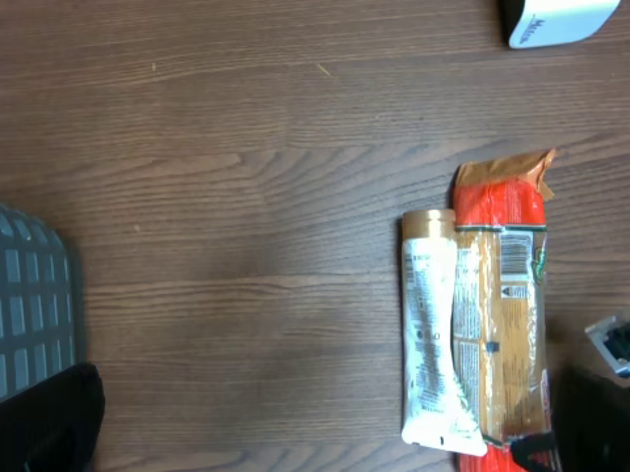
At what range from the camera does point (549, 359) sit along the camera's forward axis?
399 millimetres

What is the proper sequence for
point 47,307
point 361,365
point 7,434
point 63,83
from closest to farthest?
point 7,434
point 47,307
point 361,365
point 63,83

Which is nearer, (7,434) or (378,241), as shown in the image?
(7,434)

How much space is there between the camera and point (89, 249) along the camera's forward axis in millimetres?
422

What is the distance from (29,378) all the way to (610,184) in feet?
1.747

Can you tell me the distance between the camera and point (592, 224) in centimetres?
41.0

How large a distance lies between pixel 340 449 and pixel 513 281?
221 mm

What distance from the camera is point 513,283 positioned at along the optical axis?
356 millimetres

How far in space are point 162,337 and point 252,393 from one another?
10.3cm

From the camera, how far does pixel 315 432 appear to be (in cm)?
40.0

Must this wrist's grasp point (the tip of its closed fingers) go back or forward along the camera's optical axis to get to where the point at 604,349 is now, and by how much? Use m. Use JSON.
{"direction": "forward", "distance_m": 0.199}

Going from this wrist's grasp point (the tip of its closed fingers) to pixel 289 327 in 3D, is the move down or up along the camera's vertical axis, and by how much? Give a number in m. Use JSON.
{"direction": "down", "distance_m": 0.053}

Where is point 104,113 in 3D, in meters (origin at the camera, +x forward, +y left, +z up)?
(0.435, 0.214, 0.125)

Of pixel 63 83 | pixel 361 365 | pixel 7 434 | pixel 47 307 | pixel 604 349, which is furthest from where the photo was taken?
pixel 63 83

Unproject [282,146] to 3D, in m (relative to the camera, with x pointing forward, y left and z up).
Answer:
(0.426, 0.032, 0.089)

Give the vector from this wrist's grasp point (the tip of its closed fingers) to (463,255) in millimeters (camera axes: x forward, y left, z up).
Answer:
(273, -129, 18)

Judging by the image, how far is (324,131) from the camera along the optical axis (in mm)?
426

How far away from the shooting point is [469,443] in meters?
0.349

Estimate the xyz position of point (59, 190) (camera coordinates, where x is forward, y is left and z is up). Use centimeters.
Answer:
(42.9, 25.6, 4.5)

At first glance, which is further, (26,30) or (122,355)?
(26,30)

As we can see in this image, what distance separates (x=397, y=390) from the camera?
401 mm

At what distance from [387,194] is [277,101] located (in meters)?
0.145

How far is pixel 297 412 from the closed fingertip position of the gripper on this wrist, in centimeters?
33.5

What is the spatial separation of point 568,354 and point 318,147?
12.34 inches

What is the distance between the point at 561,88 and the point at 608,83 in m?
0.049

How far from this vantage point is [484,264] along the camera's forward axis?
36.2 cm

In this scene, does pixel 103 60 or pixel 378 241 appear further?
pixel 103 60
